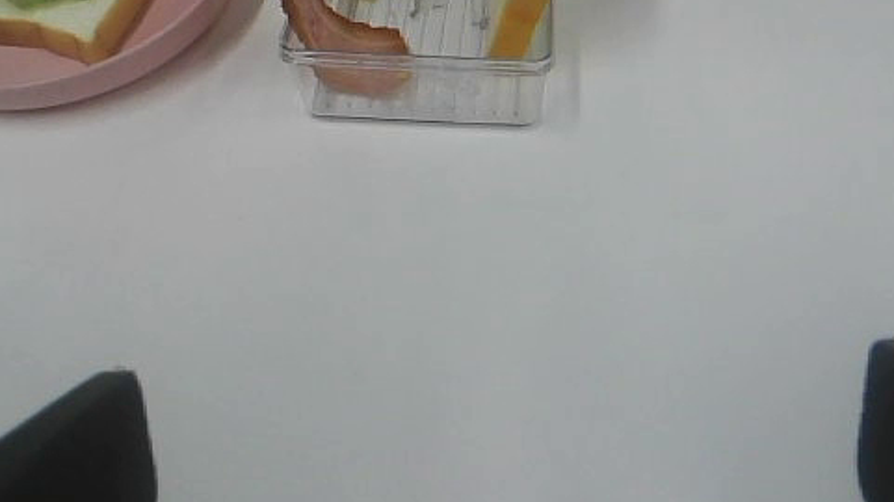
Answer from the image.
Q: Quick one: depth of the bread @ (x=84, y=30)? Give it in cm. No need to be exact.
A: 49 cm
Q: With respect to the gripper, is the bread @ (x=84, y=30) located on the left or on the right?
A: left
